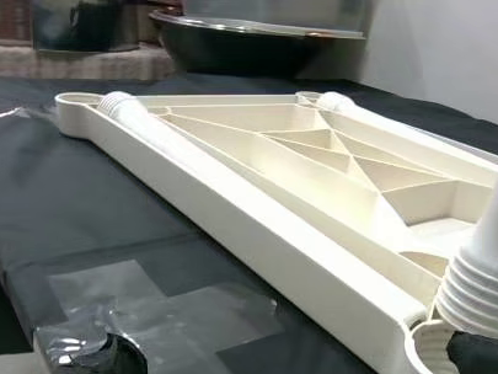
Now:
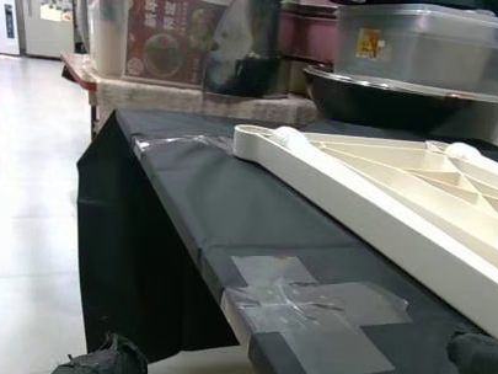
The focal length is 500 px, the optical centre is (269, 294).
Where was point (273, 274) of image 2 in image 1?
[104, 295]
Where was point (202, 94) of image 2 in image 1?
[34, 51]
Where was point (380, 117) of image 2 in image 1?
[241, 64]
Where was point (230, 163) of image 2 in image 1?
[58, 141]
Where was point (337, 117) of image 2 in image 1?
[196, 68]
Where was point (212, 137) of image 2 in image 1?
[36, 108]
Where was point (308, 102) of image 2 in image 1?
[162, 52]
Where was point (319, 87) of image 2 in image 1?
[170, 35]
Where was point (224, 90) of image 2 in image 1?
[60, 45]
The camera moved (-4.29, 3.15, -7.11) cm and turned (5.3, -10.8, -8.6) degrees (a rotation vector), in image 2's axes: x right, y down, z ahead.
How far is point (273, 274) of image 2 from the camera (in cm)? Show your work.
Same point in image 1: (104, 295)
Lens distortion: small
With the camera's turn undone = (104, 295) rotated by (-5.3, 10.8, 8.6) degrees = (201, 323)
Parallax in x = 201 − 273 = -72 px
Pixels from centre = 201 − 269 = -68 px
Depth = (focal length × move right − pixels from centre × move ahead) / parallax = (500 × (-4.29) − (-68) × (-7.11)) / (-72) = (-2145 − 483.48) / (-72) = -2628.48 / (-72) = 36.5 cm
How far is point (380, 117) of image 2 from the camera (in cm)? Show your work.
Same point in image 1: (241, 64)
Lens distortion: small
With the camera's turn undone = (241, 64) rotated by (-5.3, 10.8, 8.6) degrees = (365, 121)
Parallax in x = 365 − 380 = -15 px
Pixels from centre = 365 − 269 = 96 px
Depth = (focal length × move right − pixels from centre × move ahead) / parallax = (500 × (-4.29) − 96 × (-7.11)) / (-15) = (-2145 − (-682.56)) / (-15) = -1462.44 / (-15) = 97.5 cm
